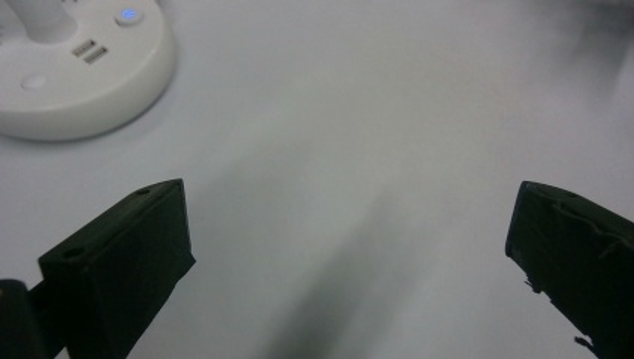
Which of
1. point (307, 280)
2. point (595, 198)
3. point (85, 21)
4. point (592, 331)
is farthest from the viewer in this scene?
point (595, 198)

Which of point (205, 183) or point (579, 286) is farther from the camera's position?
point (205, 183)

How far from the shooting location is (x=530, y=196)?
0.079 m

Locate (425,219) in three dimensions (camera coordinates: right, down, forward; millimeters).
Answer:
(62, 23, 186)

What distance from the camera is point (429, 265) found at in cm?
17.4

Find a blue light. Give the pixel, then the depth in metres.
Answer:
(129, 15), 0.191 metres

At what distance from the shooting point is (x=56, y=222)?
162 mm

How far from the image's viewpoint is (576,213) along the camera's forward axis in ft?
0.226

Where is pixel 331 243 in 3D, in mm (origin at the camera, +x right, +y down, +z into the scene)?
(7, 34, 173)

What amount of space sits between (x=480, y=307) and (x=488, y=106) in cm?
14.1

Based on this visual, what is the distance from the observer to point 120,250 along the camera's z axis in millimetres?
64

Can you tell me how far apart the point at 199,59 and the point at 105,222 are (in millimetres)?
183

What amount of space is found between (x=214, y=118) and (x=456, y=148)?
15.6cm

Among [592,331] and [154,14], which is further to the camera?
[154,14]

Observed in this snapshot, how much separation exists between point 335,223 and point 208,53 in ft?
0.488

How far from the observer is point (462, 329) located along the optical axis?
16.1 centimetres

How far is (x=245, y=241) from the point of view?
168 mm

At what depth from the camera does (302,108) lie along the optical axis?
0.212 m
